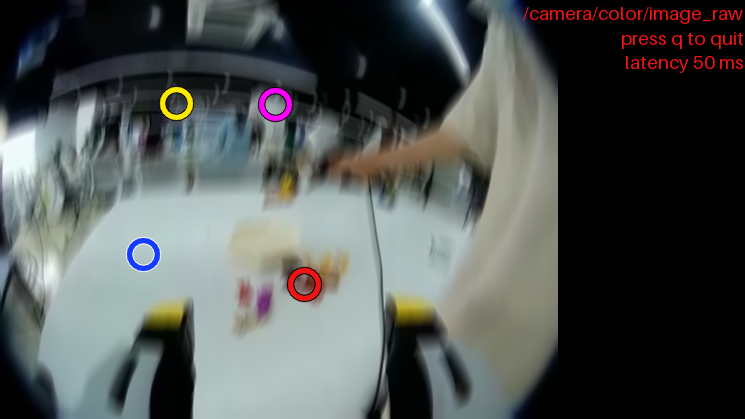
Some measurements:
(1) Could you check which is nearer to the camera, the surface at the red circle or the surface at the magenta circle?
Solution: The surface at the red circle.
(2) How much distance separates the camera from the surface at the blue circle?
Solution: 0.43 m.
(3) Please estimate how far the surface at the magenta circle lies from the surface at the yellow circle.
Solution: 3.40 m.
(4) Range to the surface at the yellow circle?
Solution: 5.22 m.
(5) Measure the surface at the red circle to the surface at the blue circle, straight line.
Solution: 0.44 m.
